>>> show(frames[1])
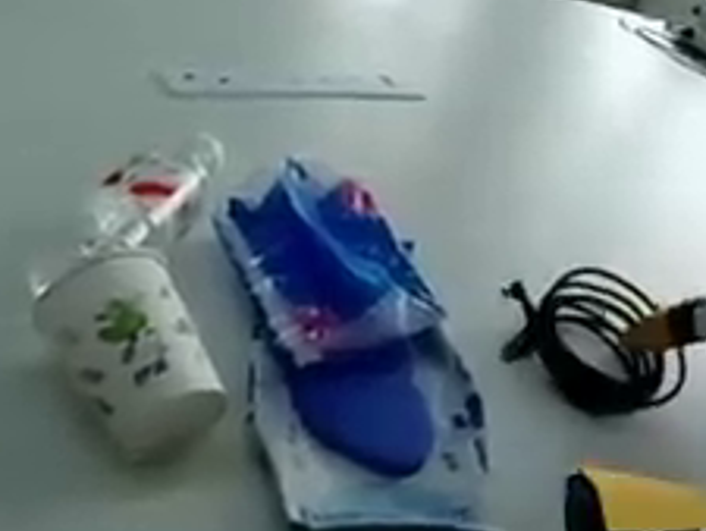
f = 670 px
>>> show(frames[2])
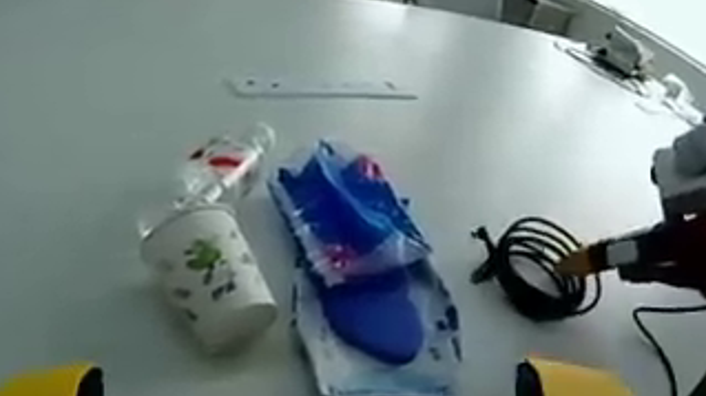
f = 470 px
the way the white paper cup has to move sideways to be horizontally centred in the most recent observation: right.
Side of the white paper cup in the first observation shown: left.
